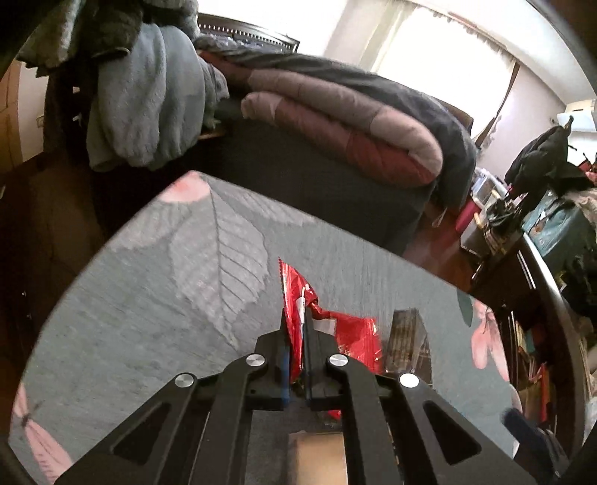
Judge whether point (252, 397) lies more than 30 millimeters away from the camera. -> Yes.
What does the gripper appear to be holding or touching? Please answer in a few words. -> A shiny red wrapper
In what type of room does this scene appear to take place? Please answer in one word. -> Bedroom
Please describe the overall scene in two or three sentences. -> A black gripper reaches over a grey surface decorated with leaves and pink flowers, with a shiny red wrapper at its fingers and other small items nearby. Behind it is a bed with a rolled pink and reddish quilt and dark bedding, and grey and dark garments or fabrics hang to the left. On the right, dark wooden furniture is cluttered with assorted belongings, and bright light enters through a curtained window.
